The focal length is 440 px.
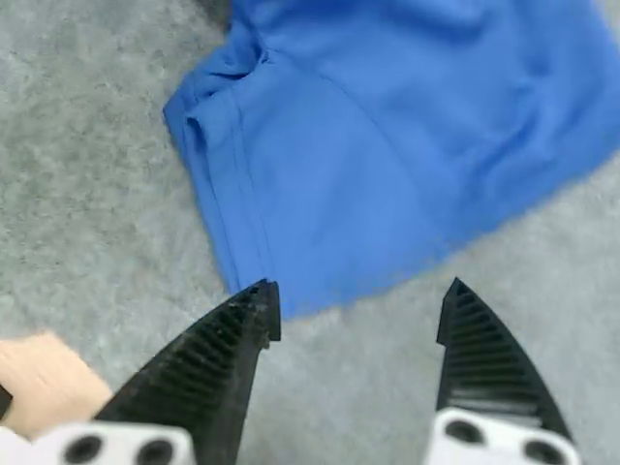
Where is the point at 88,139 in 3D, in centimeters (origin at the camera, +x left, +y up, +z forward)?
(9.2, 3.7, 18.8)

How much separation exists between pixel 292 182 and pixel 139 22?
0.306 ft

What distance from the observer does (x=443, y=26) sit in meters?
0.209

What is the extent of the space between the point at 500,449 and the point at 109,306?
0.603 feet

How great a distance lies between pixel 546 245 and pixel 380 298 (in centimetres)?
10.4

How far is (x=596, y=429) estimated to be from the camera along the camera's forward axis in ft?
1.001

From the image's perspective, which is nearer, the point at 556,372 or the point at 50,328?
the point at 50,328

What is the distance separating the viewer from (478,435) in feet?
0.240

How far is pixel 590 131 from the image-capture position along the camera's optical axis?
0.782 feet

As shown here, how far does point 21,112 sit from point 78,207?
44 mm

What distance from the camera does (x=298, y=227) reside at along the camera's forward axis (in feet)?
0.717

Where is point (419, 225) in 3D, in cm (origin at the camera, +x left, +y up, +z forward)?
(-6.1, 0.1, 23.3)

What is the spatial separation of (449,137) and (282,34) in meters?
0.097

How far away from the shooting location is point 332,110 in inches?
8.21

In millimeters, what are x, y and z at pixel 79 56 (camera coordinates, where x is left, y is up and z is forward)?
(92, 70, 181)

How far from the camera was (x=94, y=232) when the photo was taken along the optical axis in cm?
19.8

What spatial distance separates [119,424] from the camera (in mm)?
76

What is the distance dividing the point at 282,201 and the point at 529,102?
13.9 centimetres

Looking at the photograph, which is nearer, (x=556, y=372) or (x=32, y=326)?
(x=32, y=326)

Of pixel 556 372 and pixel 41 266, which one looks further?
pixel 556 372

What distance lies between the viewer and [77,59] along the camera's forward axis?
0.181 metres
